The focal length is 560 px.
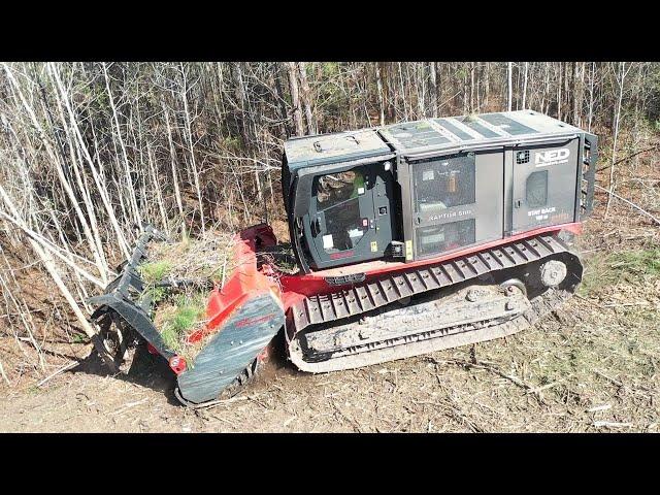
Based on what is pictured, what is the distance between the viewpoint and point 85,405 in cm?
694

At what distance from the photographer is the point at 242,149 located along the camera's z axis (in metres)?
12.9

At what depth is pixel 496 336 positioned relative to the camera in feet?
23.8

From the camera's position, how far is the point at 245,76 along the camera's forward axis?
38.6ft

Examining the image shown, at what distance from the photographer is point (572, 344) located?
6859mm

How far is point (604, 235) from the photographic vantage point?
30.0ft

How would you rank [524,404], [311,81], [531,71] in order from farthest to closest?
[531,71] > [311,81] > [524,404]

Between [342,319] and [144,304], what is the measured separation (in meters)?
2.46

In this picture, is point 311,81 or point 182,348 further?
point 311,81

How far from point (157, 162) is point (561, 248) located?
339 inches

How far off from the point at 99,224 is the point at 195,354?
5616 mm

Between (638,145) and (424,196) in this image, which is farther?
(638,145)

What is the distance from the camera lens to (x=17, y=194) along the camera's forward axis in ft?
28.3

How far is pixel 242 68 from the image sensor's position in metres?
12.2

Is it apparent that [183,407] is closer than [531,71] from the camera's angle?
Yes

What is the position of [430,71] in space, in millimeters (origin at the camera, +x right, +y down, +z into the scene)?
(2669, -4668, 14789)

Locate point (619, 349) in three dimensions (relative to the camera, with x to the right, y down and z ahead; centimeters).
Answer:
(345, 121, 665)

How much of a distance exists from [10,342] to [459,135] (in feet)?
24.0

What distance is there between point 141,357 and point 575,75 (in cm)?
1073

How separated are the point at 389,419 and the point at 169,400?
8.85ft

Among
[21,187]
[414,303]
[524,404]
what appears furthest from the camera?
[21,187]

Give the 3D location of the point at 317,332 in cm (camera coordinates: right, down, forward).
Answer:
(-16, 106, 696)

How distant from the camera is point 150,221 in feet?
36.2
